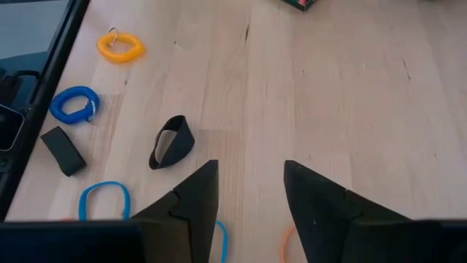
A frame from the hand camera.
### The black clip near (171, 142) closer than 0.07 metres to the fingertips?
no

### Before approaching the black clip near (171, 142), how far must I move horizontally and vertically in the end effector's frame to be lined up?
left by 0.067 metres / down by 0.032 metres

